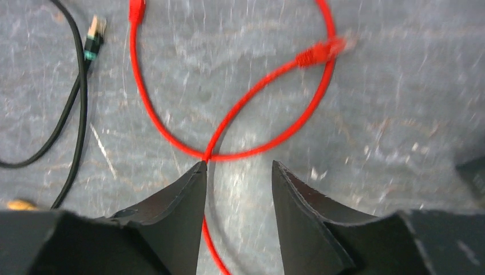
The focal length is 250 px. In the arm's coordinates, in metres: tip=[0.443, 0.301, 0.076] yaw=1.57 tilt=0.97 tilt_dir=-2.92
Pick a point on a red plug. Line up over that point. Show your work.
Red plug: pixel (135, 19)
Where the gripper would land: (262, 162)
Gap right in the picture ≈ -0.122 m
Gap up in the picture ≈ 0.139 m
Picture right, in the arm's axes = (cos(yaw), sin(yaw)) = (cos(1.57), sin(1.57)) = (0.001, 1.000)
Picture up, in the arm's axes = (-sin(yaw), cos(yaw)) = (-1.000, 0.001)
Move = gap right * picture right + gap up * picture up = -0.122 * (0.001, 1.000) + 0.139 * (-1.000, 0.001) = (-0.139, -0.122) m
Target = tip + move = (0.443, 0.301) + (-0.139, -0.122) = (0.304, 0.179) m
Length of the move = sqrt((-0.139)^2 + (-0.122)^2) = 0.185 m
Lined up before the move (within 0.02 m)? 0.185 >= 0.02, so no
